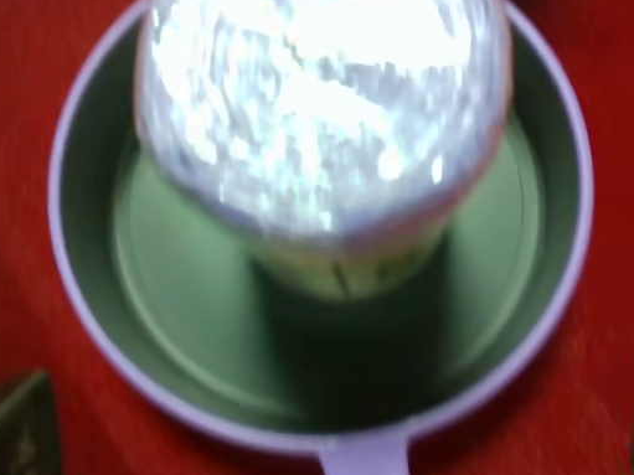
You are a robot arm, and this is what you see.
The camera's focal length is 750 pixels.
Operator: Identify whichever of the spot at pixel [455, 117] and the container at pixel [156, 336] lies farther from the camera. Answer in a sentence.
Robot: Between the spot at pixel [455, 117] and the container at pixel [156, 336], the more distant from the lens is the container at pixel [156, 336].
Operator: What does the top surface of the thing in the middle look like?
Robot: It is shiny and silvery, with bright, uneven glints like crinkled foil.
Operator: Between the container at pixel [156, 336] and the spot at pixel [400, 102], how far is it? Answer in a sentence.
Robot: Taking depth into account, the spot at pixel [400, 102] and the container at pixel [156, 336] are 14.0 centimetres apart.
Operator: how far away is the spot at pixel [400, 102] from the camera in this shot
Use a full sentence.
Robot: The distance from the camera to the spot at pixel [400, 102] comes out to 12.0 centimetres.
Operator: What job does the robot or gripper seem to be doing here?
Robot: It seems to be putting an item into a round dish or pan, or taking it out, though one photo can't show which.
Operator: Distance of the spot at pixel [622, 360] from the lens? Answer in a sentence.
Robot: Seen from the camera, the spot at pixel [622, 360] lies at a depth of 22.7 centimetres.
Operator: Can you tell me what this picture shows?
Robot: A blurry view from above shows an object with a shiny silver top in a round green dish or pan with a light purple rim, on a red surface.
